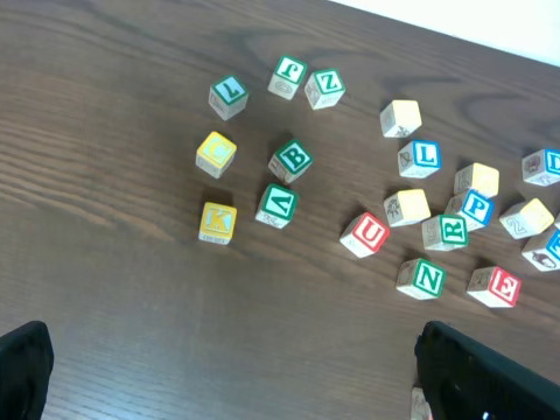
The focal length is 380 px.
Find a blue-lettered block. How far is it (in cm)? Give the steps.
Position in the image: (419, 156)
Endpoints: (420, 140), (420, 177)
Span in pixels = 177 - 140 = 37 px
True span: about 4.0 cm
Depth = focal length * true span / span in pixels = 380 * 4.0 / 37 = 41.1 cm
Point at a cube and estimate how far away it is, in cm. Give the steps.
Position in the image: (226, 95)
Endpoints: (212, 107), (243, 86)
Span in pixels = sqrt((243 - 212)^2 + (107 - 86)^2) = 37 px
True span: about 3.9 cm
Depth = focal length * true span / span in pixels = 380 * 3.9 / 37 = 40.1 cm
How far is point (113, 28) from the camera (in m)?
0.429
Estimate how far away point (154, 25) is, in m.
0.437
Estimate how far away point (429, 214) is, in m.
0.414
